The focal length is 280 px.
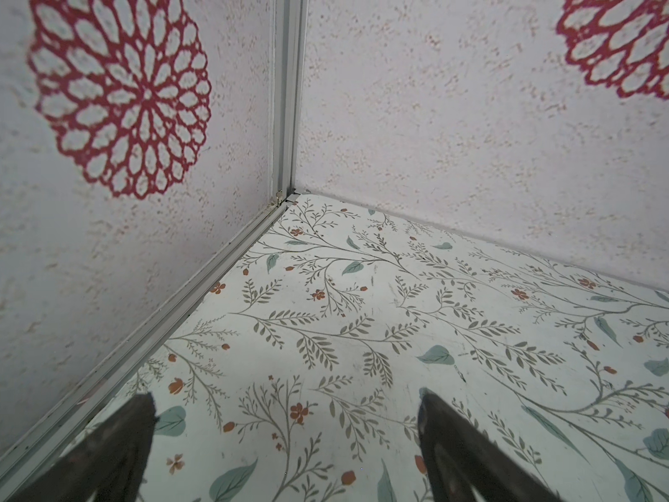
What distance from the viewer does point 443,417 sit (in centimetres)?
8.7

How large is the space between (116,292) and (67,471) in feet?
0.788

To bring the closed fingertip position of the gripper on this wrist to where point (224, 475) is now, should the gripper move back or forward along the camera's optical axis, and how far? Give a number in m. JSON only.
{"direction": "forward", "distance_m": 0.075}

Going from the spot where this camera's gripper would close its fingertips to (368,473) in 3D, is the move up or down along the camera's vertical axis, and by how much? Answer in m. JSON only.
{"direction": "down", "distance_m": 0.084}

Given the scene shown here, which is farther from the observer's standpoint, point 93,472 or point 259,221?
point 259,221

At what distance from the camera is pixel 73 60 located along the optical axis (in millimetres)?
158

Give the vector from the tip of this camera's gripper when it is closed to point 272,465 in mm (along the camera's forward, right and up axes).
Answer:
(85, -23, -80)

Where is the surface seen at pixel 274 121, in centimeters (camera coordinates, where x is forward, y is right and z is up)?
(43.0, -9.7, 19.2)

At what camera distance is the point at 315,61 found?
401mm

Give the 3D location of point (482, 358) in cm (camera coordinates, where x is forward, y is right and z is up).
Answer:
(27.3, 12.5, -8.8)

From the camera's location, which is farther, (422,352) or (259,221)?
(259,221)

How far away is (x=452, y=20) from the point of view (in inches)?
13.63

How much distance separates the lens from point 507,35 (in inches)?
13.49

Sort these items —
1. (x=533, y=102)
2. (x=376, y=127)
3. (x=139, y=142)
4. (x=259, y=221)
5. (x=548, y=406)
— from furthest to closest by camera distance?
(x=259, y=221), (x=376, y=127), (x=533, y=102), (x=548, y=406), (x=139, y=142)

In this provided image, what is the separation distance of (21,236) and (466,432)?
0.263 meters

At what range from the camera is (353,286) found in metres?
0.312

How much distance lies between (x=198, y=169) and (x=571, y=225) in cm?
47.8

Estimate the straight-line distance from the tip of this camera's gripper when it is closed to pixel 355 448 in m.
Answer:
0.132

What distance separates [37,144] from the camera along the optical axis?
151 mm

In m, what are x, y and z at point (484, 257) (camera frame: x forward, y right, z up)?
(0.391, 0.182, -0.007)

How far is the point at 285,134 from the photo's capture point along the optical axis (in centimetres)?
44.1

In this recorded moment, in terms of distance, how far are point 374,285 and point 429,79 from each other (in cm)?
25.8

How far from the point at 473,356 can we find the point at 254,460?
0.202 meters

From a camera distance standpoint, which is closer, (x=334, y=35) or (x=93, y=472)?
(x=93, y=472)

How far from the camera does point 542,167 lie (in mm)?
400

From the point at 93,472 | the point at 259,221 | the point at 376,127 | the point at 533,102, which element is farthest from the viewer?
the point at 259,221

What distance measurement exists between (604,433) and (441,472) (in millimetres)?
232
